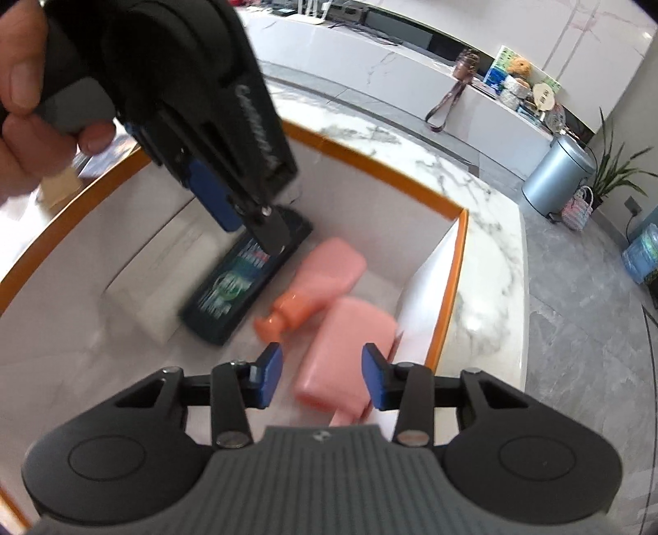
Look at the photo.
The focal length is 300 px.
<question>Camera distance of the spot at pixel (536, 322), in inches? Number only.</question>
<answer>32.9</answer>
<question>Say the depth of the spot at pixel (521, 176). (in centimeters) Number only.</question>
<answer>136.8</answer>
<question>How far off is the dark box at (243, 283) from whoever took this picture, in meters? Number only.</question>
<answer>0.231</answer>
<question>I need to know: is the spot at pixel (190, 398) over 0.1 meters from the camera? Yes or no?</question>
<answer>No</answer>
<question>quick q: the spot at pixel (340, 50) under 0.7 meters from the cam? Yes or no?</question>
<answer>No</answer>
